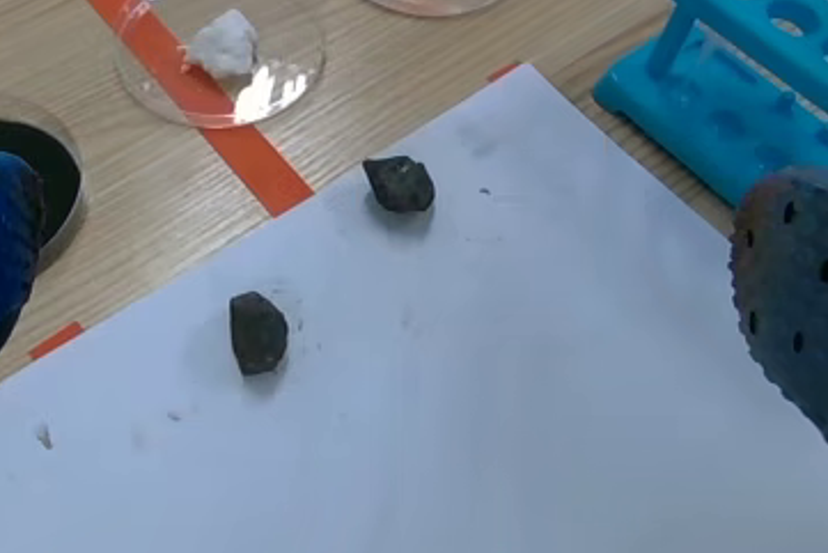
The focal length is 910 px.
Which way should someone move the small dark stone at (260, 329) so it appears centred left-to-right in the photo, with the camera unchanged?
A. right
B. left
A

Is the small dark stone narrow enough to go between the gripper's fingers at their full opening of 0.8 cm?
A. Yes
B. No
B

